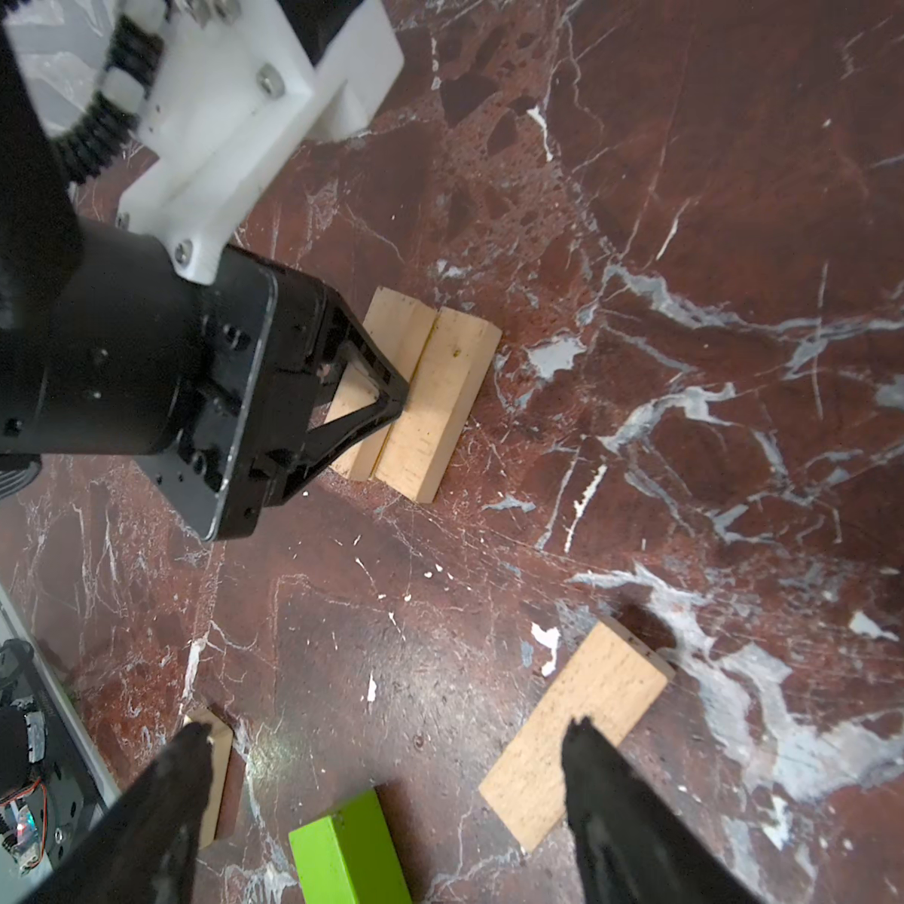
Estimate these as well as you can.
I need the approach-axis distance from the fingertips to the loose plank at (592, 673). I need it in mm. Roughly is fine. 56mm
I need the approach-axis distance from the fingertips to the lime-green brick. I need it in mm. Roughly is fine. 53mm
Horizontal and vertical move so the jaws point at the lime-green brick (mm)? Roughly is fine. 11mm to the left and 137mm down
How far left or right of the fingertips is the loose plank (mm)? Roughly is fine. 71mm to the right
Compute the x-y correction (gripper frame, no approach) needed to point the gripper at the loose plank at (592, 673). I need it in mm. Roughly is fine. 71mm to the right and 47mm down
